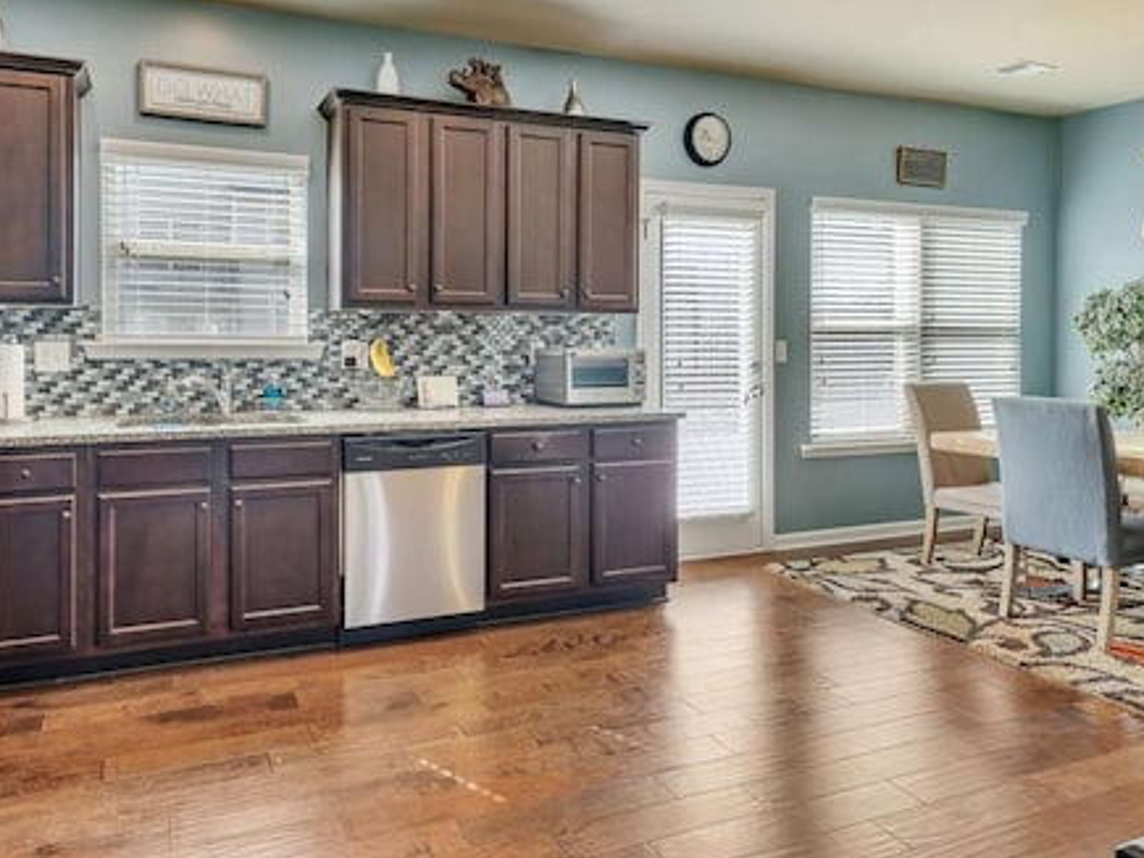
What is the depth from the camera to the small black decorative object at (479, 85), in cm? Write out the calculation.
Edge pixels: (448, 82), (506, 82)
True size parallel to the image plane ≈ 28.8 cm
Size in the image = 506 - 448 = 58 px
Focal length ≈ 860 px
Depth = focal length · true size / size in the image = 860 · 28.8 / 58 = 427.0 cm
